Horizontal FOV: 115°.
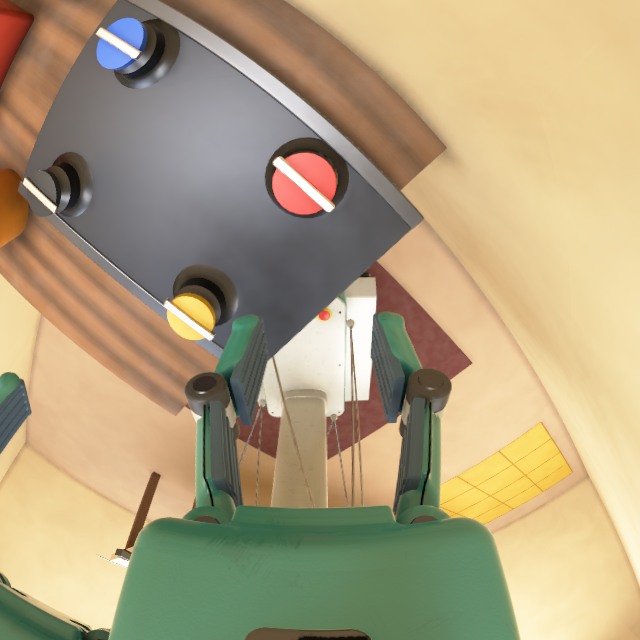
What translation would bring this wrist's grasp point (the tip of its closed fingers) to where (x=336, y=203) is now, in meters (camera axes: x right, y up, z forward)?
(0.013, 0.105, 0.103)

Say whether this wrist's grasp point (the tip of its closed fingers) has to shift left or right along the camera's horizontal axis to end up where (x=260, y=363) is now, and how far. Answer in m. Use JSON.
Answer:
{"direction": "left", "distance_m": 0.025}

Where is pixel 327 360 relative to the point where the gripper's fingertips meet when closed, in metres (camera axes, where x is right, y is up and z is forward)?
(0.026, -0.121, 0.929)

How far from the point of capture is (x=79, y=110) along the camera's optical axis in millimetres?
183

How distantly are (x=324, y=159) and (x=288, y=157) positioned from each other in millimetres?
29

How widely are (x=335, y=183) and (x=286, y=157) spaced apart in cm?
4.1

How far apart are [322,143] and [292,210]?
63mm

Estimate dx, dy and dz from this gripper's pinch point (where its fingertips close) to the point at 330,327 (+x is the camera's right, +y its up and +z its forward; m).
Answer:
(0.033, -0.009, 0.863)

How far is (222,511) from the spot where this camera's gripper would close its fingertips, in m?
0.08

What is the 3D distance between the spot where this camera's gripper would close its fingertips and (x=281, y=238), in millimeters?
147

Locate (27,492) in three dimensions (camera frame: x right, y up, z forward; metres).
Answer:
(-2.557, -1.508, 1.658)

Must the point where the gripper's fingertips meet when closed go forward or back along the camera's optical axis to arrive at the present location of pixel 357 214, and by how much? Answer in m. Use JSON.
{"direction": "forward", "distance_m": 0.108}

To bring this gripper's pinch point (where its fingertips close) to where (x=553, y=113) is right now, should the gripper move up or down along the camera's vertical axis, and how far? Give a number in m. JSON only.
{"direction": "up", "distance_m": 0.098}

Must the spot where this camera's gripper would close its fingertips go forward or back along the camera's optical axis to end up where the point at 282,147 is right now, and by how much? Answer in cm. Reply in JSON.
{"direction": "forward", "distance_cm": 8.0}

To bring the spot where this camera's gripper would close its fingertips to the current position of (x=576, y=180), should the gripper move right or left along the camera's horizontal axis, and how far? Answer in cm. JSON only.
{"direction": "right", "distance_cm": 12.3}

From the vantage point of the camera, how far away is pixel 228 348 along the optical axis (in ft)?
0.39

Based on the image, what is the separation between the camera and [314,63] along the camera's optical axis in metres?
0.21

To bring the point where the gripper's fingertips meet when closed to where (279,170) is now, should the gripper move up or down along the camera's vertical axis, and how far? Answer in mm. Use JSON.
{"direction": "up", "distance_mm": 111}

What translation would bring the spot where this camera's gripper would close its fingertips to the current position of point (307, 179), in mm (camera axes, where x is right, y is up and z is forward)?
(-7, 105, 57)

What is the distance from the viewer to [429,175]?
41.0cm
